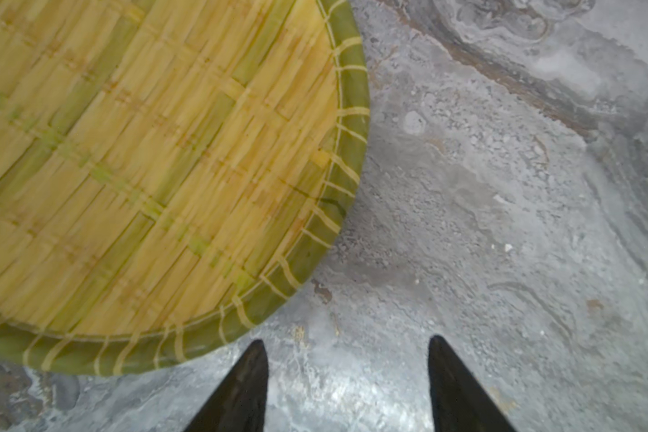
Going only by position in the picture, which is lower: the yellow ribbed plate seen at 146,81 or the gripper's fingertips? the gripper's fingertips
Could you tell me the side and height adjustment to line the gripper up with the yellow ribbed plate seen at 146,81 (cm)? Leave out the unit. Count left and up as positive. (7.8, 6.7)
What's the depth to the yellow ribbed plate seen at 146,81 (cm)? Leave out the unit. 12.1
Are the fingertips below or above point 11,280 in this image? below
